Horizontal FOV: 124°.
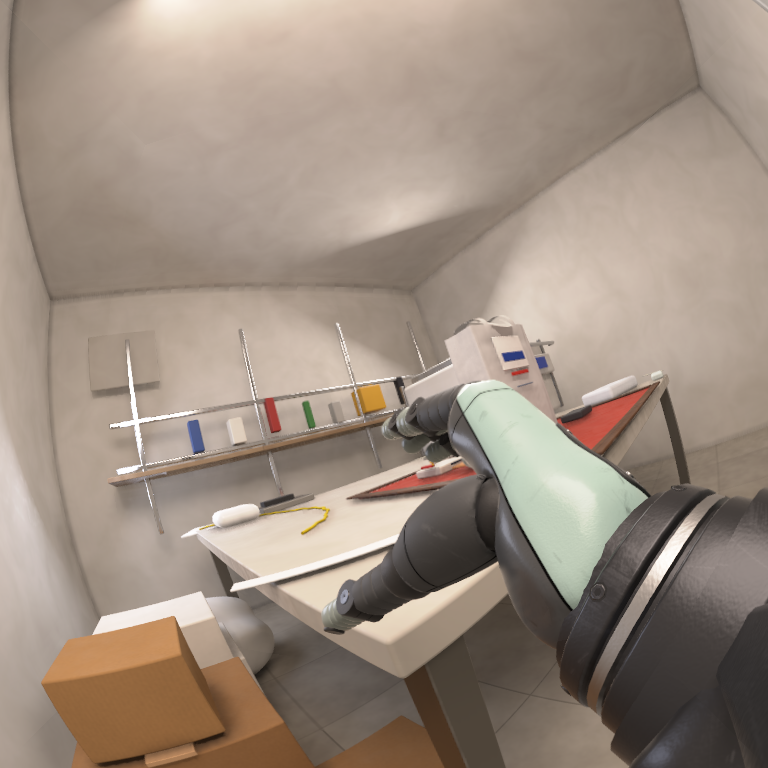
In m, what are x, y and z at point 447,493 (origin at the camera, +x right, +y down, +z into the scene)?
(0.019, 0.032, 0.100)

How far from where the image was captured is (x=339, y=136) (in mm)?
1716

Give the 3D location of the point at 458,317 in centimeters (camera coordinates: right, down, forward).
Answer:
(82.5, -73.7, 381.2)

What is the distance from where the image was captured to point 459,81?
1463mm

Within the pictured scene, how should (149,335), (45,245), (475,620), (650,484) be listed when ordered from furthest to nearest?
(149,335), (650,484), (45,245), (475,620)

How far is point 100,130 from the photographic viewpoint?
0.996 meters

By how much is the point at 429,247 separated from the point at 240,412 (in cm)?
238.4

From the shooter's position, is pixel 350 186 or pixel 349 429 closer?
pixel 350 186

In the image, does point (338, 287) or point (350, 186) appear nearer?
point (350, 186)

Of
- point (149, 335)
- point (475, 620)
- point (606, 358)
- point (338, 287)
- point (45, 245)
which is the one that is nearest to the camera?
point (475, 620)

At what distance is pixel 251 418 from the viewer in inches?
104.76

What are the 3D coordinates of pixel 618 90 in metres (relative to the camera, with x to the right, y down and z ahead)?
(1.694, -2.120, 1.512)

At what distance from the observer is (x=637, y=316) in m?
2.335

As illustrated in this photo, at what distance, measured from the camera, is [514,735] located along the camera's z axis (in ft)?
1.886

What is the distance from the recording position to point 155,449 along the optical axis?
7.019 feet

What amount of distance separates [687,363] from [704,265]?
0.787 meters

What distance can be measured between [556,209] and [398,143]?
5.571 feet

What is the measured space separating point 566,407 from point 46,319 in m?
4.449

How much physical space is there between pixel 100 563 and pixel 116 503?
45.5 centimetres

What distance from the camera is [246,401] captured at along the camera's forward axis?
8.001 ft

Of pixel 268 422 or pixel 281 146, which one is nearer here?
pixel 281 146

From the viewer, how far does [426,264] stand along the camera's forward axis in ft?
12.258

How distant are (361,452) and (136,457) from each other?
190.6cm
